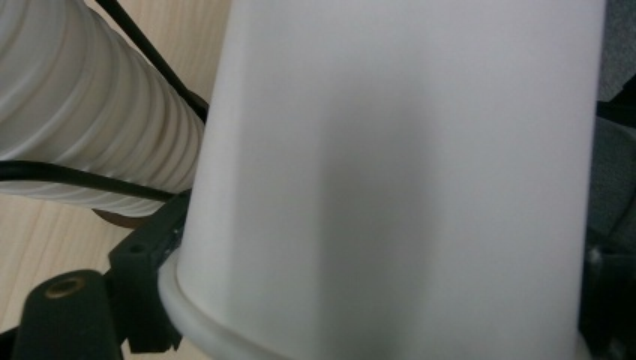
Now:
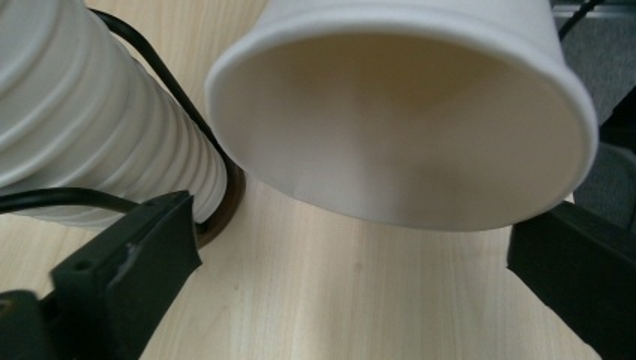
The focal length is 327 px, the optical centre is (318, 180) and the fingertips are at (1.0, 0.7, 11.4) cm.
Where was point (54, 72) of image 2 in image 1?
out of view
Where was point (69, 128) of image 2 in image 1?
[9, 93]
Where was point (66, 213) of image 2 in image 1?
[25, 187]
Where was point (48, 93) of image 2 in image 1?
out of view
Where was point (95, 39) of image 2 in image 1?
out of view
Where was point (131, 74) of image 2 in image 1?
[89, 31]
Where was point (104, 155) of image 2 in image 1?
[58, 125]
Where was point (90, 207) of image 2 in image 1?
[47, 182]
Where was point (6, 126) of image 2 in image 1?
out of view
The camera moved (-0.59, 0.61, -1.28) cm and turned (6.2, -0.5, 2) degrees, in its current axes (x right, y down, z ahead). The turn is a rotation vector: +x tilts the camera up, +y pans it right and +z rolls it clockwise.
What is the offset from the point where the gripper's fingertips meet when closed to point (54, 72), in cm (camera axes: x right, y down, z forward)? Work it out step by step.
Same point in image 1: out of view, so can't triangulate
Estimated depth ~ 10.3 cm
Right of the camera = (x - centre x) * depth / focal length = (54 - 318) * 10.3 / 327 = -8.3 cm
Down from the camera = (y - centre y) * depth / focal length = (72 - 180) * 10.3 / 327 = -3.4 cm
From the fingertips = (right, down, depth) - fingertips = (-8.3, -3.4, 10.3) - (1.0, 0.7, 11.4) = (-9.3, -4.1, -1.1) cm
If I closed now, would that point be between the fingertips? no
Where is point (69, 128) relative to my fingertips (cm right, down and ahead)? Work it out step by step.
Same point in image 1: (9, 93)
Lens distortion: small
Without the rotation = (9, 93) rotated by (-6.2, 0.5, -2) degrees = (18, 141)
Shift in x = 18 - 69 = -51 px
Pixels from centre = 18 - 318 = -300 px
Depth = (focal length * move right - pixels from centre * move ahead) / shift = (327 * (-0.59) - (-300) * (-1.28)) / (-51) = (-192.93 - 384) / (-51) = -576.93 / (-51) = 11.3 cm
Right of the camera = (x - centre x) * depth / focal length = (69 - 318) * 11.3 / 327 = -8.6 cm
Down from the camera = (y - centre y) * depth / focal length = (128 - 180) * 11.3 / 327 = -1.8 cm
From the fingertips = (right, down, depth) - fingertips = (-8.6, -1.8, 11.3) - (1.0, 0.7, 11.4) = (-9.6, -2.5, -0.1) cm
If I closed now, would that point be between the fingertips? no
